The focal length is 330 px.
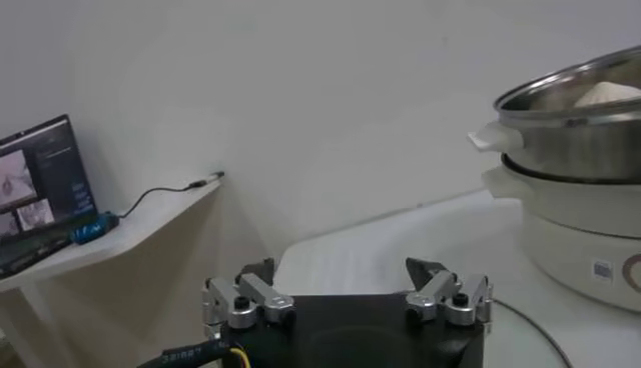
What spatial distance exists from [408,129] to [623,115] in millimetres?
449

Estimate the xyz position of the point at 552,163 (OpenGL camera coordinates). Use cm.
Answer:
(23.4, 2.4, -33.3)

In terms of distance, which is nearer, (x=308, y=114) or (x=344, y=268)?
(x=344, y=268)

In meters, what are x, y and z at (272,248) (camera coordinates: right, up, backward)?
(-0.127, -0.154, -0.825)

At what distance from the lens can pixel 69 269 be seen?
0.482m

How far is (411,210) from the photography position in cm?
74.3

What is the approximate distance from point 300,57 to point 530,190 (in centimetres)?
50.6

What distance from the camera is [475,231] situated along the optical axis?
22.60 inches

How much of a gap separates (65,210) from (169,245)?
247 millimetres

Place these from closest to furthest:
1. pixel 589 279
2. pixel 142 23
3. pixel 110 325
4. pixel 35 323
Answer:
1. pixel 589 279
2. pixel 142 23
3. pixel 35 323
4. pixel 110 325

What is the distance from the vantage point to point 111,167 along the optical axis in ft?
2.678

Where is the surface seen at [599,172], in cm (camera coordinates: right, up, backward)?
(25.1, 1.3, -29.6)

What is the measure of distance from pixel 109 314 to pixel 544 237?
1.091 metres

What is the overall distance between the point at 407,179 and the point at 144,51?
2.134ft

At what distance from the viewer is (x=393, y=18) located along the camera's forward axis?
64.5 cm

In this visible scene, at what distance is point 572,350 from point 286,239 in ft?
1.964

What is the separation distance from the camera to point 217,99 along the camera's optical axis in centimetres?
73.6

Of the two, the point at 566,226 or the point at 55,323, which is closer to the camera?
the point at 566,226

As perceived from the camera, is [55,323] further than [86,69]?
Yes

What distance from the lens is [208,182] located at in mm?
726

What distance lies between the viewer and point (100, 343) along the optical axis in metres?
0.981

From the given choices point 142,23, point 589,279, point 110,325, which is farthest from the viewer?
point 110,325

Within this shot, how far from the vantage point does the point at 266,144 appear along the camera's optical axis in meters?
0.751
